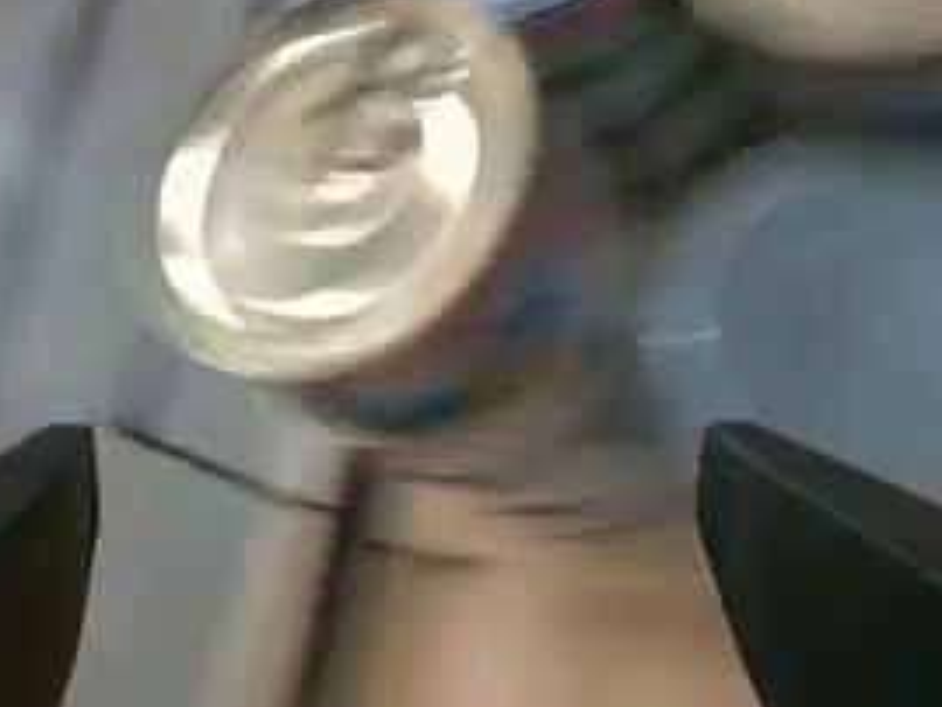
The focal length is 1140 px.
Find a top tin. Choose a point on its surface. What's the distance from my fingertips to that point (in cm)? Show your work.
Where the fingertips would meet: at (413, 480), depth ~ 11.0 cm
Top tin: at (351, 162), depth ~ 21.8 cm
Ahead = object depth - fingertip depth = 21.8 - 11.0 = 10.8 cm
Right of the fingertips ~ -0.2 cm
Down from the fingertips ~ -4.2 cm
Total distance = sqrt(ahead**2 + right**2 + down**2) = sqrt(10.8**2 + (-0.2)**2 + (-4.2)**2) = 11.6 cm
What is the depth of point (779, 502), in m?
0.091
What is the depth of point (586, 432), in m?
0.258
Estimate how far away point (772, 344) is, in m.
0.229
